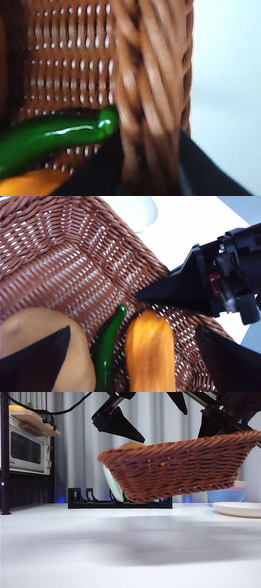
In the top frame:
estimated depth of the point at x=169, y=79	9.7 cm
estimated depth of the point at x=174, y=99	9.8 cm
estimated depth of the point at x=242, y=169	26.0 cm
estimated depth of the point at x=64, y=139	18.3 cm
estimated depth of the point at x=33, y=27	21.5 cm
